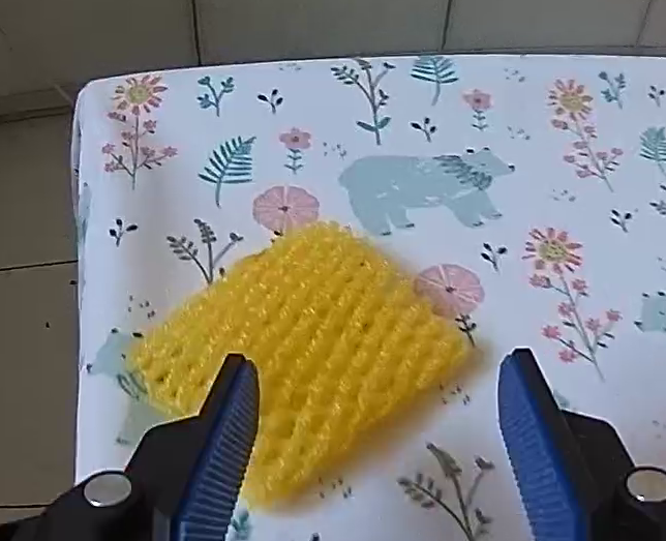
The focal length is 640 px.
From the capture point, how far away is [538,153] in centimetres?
23.8

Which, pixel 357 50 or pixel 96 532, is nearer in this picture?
pixel 96 532

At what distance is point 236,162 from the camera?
22.7 cm

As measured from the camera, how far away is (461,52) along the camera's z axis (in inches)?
39.83

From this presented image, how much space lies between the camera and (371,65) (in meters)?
0.248

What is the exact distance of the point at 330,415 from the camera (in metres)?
0.156

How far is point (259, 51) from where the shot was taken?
0.942 m

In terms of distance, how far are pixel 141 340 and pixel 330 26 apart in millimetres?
851

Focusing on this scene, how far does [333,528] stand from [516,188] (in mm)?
138

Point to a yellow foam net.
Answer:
(301, 333)

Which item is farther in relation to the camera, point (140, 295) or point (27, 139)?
point (27, 139)

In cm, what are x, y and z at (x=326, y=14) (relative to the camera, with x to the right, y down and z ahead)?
(-1.4, -38.5, 91.3)

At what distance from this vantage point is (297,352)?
163 mm

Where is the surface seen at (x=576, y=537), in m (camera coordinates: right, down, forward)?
(0.030, 0.035, 0.072)

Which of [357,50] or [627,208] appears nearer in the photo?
[627,208]

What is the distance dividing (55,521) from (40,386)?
27.17 inches

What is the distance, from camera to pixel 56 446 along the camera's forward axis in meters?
0.642

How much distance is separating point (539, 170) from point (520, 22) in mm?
865
